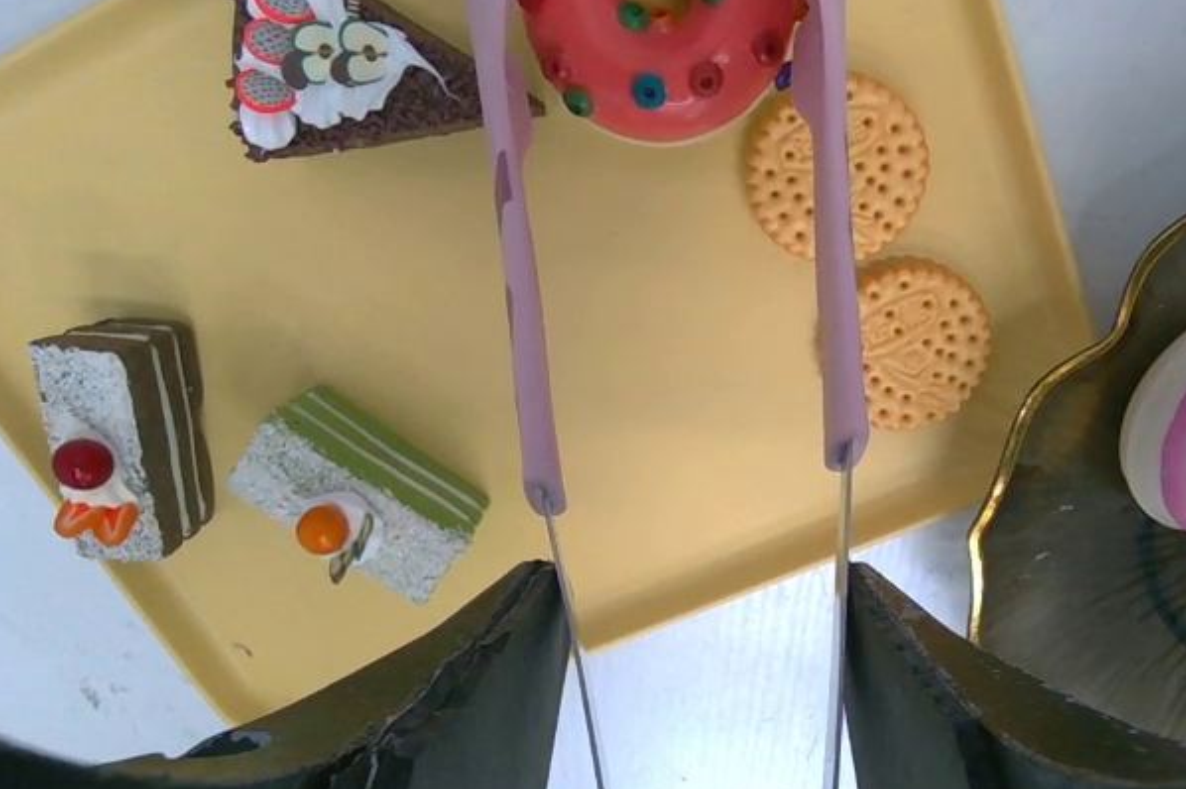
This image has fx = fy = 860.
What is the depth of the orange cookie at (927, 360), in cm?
25.0
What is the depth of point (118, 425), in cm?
23.1
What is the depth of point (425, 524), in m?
0.242
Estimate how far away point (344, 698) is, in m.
0.086
